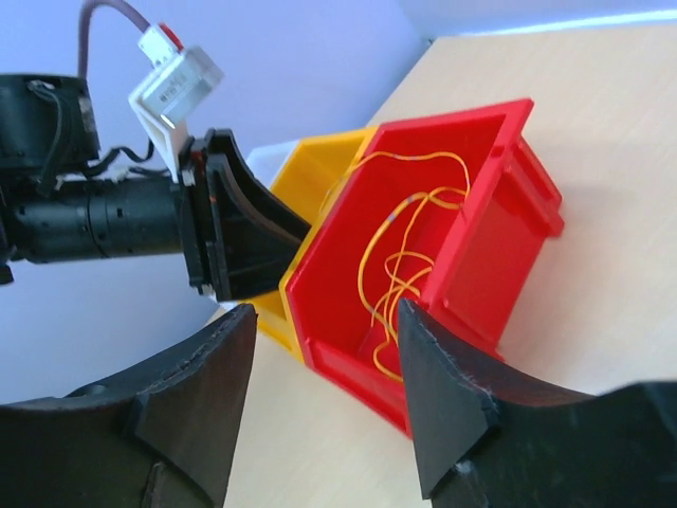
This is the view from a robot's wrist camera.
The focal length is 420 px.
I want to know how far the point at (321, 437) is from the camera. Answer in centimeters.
29.6
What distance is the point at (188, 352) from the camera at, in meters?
0.096
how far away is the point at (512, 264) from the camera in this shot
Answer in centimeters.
23.5
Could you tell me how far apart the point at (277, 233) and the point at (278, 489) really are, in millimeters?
183
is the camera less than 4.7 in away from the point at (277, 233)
Nope.
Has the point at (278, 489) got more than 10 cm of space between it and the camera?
Yep.
